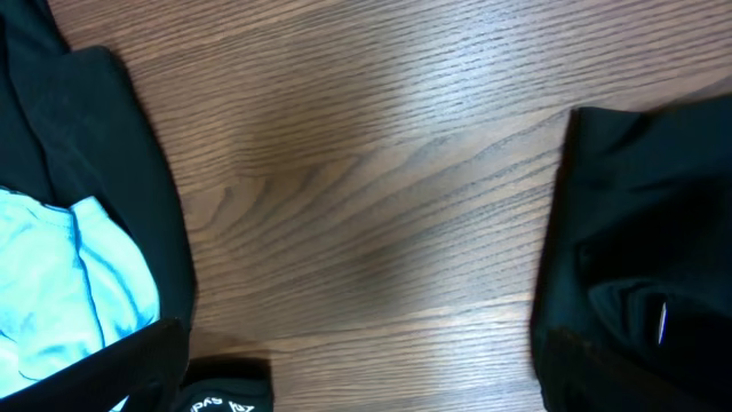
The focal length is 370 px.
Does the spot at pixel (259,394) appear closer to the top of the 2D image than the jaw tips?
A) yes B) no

B)

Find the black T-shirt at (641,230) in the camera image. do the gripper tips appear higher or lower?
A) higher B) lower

B)

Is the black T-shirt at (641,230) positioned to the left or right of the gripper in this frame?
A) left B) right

B)

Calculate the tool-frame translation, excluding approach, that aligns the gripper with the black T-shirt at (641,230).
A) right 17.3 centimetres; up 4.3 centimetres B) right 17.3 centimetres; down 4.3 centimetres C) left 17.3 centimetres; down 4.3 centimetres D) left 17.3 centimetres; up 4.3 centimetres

B)

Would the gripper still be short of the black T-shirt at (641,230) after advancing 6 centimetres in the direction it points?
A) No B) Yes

B)

